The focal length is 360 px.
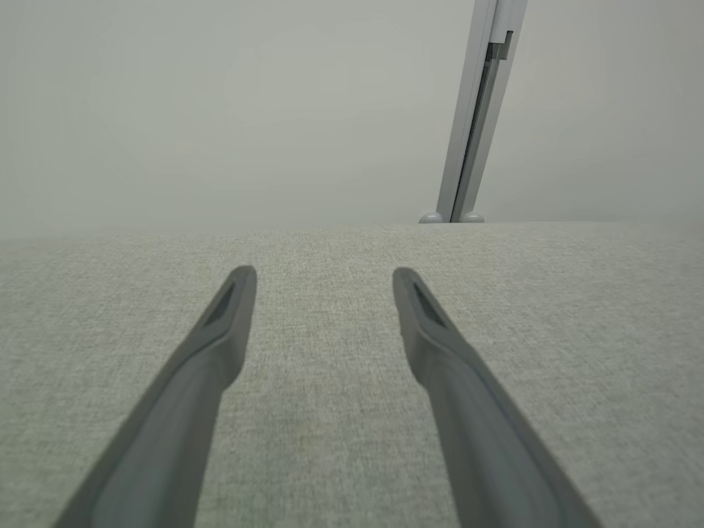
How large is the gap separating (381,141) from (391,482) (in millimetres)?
489

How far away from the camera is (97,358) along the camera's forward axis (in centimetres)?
14.7

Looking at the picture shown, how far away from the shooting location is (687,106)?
0.56 meters

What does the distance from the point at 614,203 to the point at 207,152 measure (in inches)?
27.19

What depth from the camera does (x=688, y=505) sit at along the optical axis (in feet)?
0.35

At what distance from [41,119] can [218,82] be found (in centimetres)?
25.1

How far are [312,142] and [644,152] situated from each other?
0.55m

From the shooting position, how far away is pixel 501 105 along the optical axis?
0.53 meters

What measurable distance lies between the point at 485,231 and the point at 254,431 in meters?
0.23

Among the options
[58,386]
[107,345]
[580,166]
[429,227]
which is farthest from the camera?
[580,166]

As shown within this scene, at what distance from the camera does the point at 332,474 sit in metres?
0.11

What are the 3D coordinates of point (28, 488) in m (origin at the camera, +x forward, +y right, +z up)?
(0.102, -0.098, -0.069)

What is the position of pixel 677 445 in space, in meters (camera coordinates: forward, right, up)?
(0.123, 0.111, -0.062)

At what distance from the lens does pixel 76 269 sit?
0.21 m

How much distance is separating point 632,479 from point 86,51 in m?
0.62

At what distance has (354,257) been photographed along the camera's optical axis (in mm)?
235

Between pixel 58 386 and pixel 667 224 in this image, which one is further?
pixel 667 224

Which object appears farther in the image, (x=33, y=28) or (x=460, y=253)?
(x=33, y=28)

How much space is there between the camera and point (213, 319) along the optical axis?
8.3 centimetres

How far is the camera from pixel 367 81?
1.585 ft

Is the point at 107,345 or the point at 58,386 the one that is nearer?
the point at 58,386

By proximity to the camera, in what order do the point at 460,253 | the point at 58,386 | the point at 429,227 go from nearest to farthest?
1. the point at 58,386
2. the point at 460,253
3. the point at 429,227

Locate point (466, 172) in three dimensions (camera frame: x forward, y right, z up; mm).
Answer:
(587, 185, 149)
